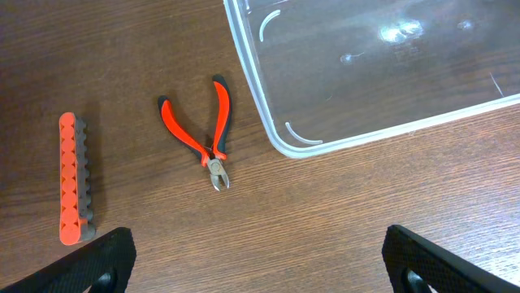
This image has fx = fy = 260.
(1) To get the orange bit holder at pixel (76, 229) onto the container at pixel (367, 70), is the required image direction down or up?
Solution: up
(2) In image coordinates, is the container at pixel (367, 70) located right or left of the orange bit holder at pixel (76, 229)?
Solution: right
